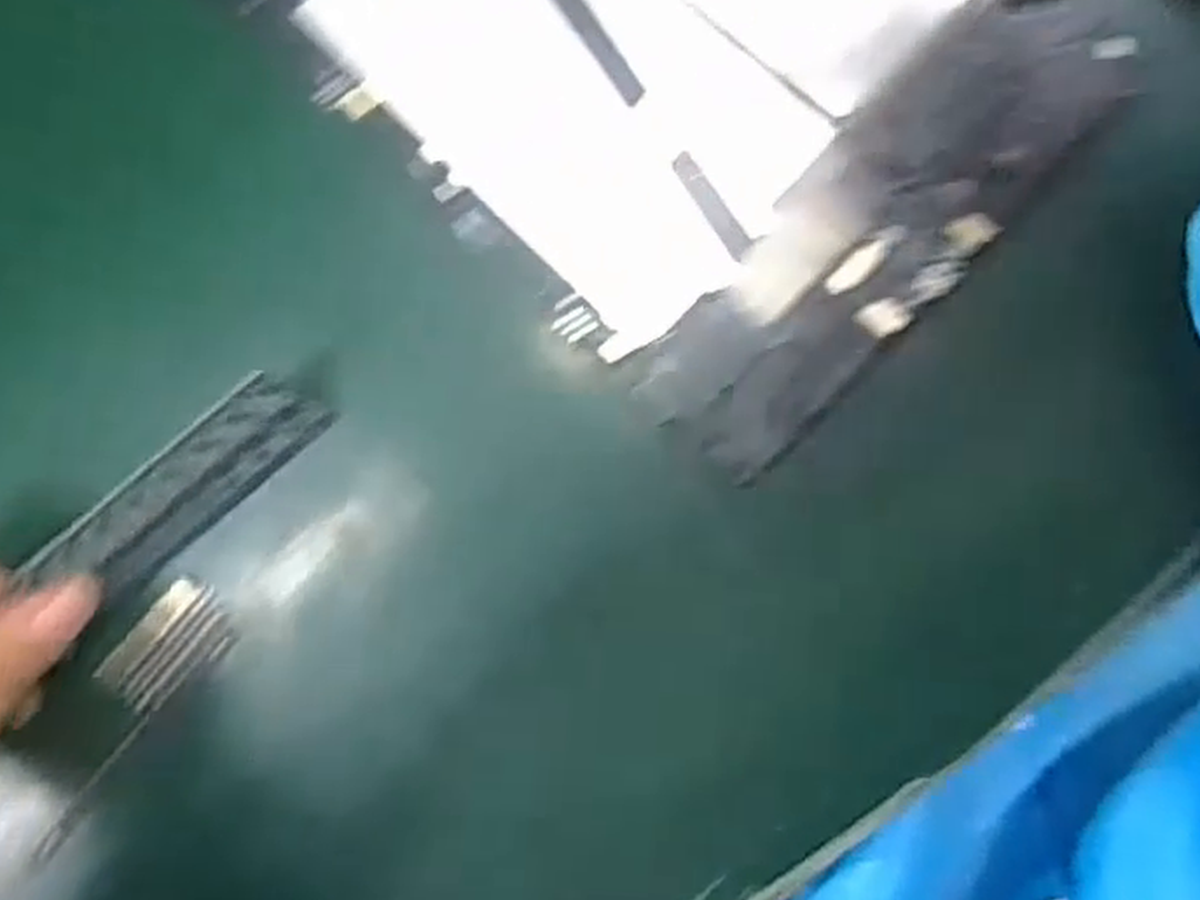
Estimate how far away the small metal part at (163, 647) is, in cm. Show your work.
Opposite edges: (214, 595), (113, 697)
True size ≈ 4.2 cm
Size in pixels = √((214 - 113)² + (697 - 595)²) = 144 px
Focal length ≈ 1080 px
Depth = focal length · true size / size in pixels = 1080 · 4.2 / 144 = 31.5 cm
